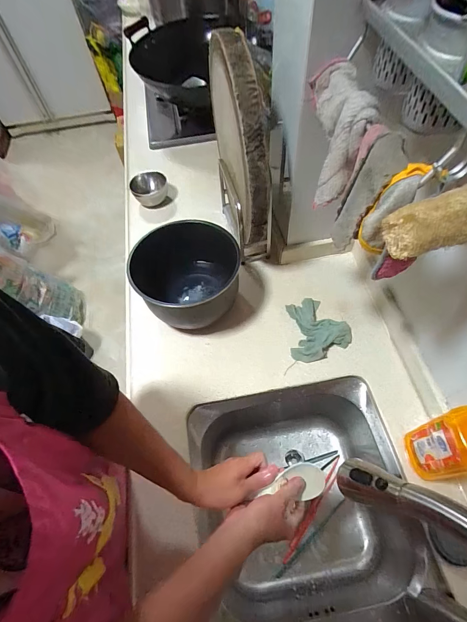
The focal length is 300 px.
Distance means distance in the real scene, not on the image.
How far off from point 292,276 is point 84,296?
1.55m

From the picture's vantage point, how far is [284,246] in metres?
0.83

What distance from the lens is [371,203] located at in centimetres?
40.2

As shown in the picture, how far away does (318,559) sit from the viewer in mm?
612

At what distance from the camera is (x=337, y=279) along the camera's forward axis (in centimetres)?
78.6

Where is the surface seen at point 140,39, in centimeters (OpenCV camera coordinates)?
(-35.0, -101.4, 132.6)

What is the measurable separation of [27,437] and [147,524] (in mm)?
366

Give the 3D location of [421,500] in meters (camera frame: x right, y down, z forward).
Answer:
(0.165, 0.167, 0.242)

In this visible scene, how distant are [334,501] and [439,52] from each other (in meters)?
0.81

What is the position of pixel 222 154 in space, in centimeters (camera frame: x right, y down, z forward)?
(-3.5, -50.7, 109.7)

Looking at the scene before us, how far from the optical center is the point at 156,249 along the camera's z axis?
0.73m

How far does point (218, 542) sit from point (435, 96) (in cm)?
60.0

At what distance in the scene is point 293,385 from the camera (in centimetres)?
63.6

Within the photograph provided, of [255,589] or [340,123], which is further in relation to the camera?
[255,589]

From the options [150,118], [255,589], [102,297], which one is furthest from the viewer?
[102,297]

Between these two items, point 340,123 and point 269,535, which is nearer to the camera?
point 269,535

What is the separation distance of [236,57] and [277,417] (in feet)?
2.51

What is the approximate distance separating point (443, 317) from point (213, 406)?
1.591ft

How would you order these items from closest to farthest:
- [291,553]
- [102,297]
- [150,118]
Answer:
[291,553] < [150,118] < [102,297]

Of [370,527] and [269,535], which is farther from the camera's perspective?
[370,527]

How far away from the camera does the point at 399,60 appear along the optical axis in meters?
0.43

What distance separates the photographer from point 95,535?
0.29 meters

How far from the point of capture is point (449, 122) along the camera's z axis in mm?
382
